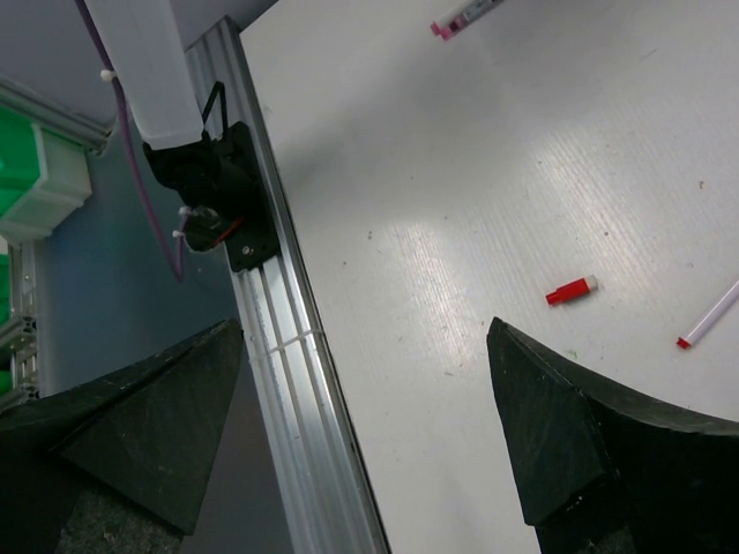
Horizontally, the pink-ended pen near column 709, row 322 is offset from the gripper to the right.
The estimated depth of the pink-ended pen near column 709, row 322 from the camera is 32.9 cm.
